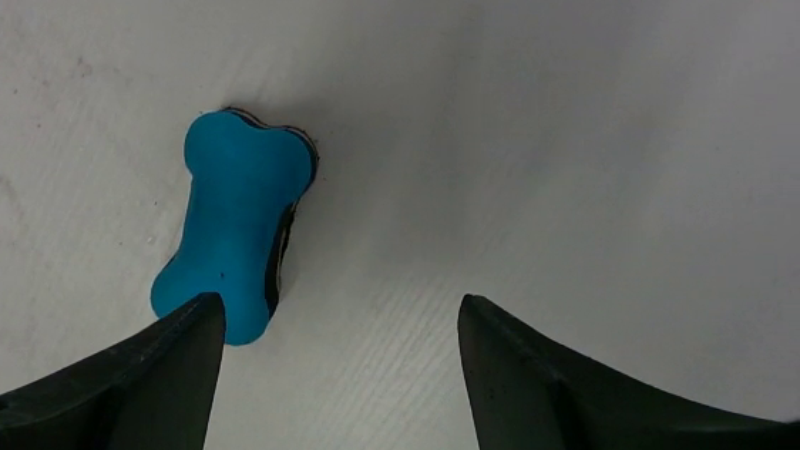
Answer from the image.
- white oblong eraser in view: no
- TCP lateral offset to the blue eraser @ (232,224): left by 3cm
